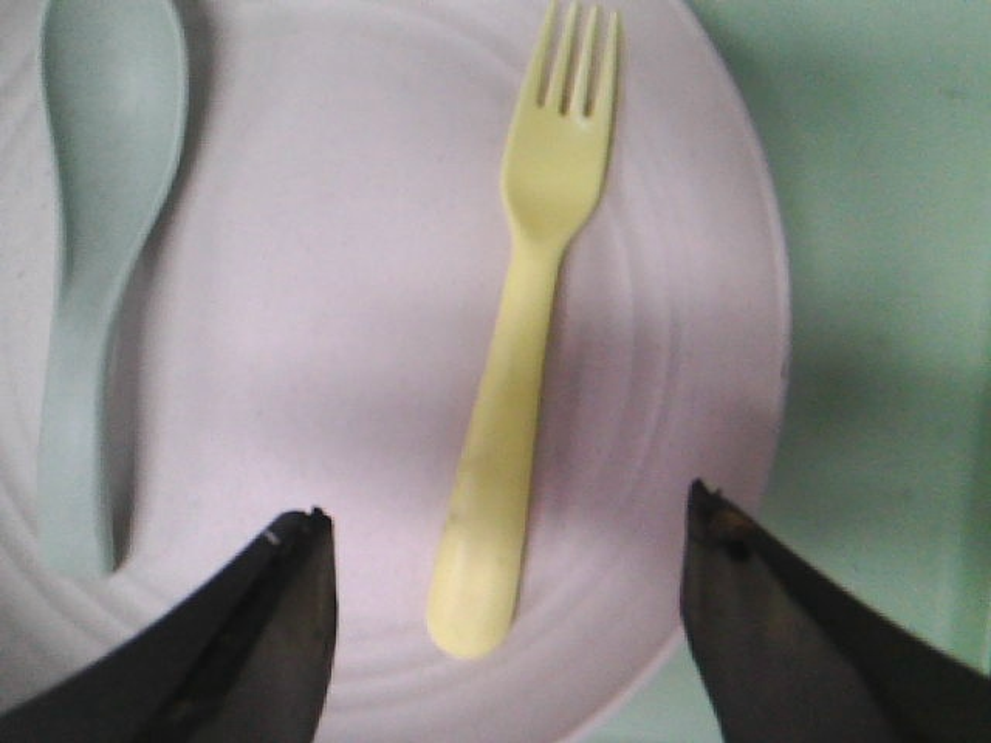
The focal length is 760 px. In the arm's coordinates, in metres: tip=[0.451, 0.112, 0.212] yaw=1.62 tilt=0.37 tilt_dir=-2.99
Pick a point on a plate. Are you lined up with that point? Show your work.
Plate: at (312, 302)
Spot straight below the gripper: (519, 481)
Gap right in the picture ≈ -0.055 m
Gap up in the picture ≈ 0.048 m
Picture right, in the arm's axes = (cos(yaw), sin(yaw)) = (cos(1.62), sin(1.62)) = (-0.049, 0.999)
Picture up, in the arm's axes = (-sin(yaw), cos(yaw)) = (-0.999, -0.049)
Move = gap right · picture right + gap up · picture up = -0.055 · (-0.049, 0.999) + 0.048 · (-0.999, -0.049) = (-0.045, -0.057) m
Target = tip + move = (0.451, 0.112) + (-0.045, -0.057) = (0.406, 0.055) m
Distance to move = √((-0.045)² + (-0.057)²) = 0.073 m
Lined up (within 0.02 m)? 0.073 ≥ 0.02, so no
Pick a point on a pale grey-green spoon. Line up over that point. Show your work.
Pale grey-green spoon: at (115, 78)
Spot straight below the gripper: (519, 481)
Gap right in the picture ≈ -0.102 m
Gap up in the picture ≈ 0.106 m
Picture right, in the arm's axes = (cos(yaw), sin(yaw)) = (cos(1.62), sin(1.62)) = (-0.049, 0.999)
Picture up, in the arm's axes = (-sin(yaw), cos(yaw)) = (-0.999, -0.049)
Move = gap right · picture right + gap up · picture up = -0.102 · (-0.049, 0.999) + 0.106 · (-0.999, -0.049) = (-0.101, -0.107) m
Target = tip + move = (0.451, 0.112) + (-0.101, -0.107) = (0.350, 0.005) m
Distance to move = √((-0.101)² + (-0.107)²) = 0.147 m
Lined up before moving (within 0.02 m)? 0.147 ≥ 0.02, so no
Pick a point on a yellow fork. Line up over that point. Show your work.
Yellow fork: at (555, 158)
Spot straight below the gripper: (519, 481)
Gap right in the picture ≈ 0.011 m
Gap up in the picture ≈ 0.082 m
Picture right, in the arm's axes = (cos(yaw), sin(yaw)) = (cos(1.62), sin(1.62)) = (-0.049, 0.999)
Picture up, in the arm's axes = (-sin(yaw), cos(yaw)) = (-0.999, -0.049)
Move = gap right · picture right + gap up · picture up = 0.011 · (-0.049, 0.999) + 0.082 · (-0.999, -0.049) = (-0.082, 0.007) m
Target = tip + move = (0.451, 0.112) + (-0.082, 0.007) = (0.369, 0.119) m
Distance to move = √((-0.082)² + 0.007²) = 0.082 m
Lined up before moving (within 0.02 m)? 0.082 ≥ 0.02, so no
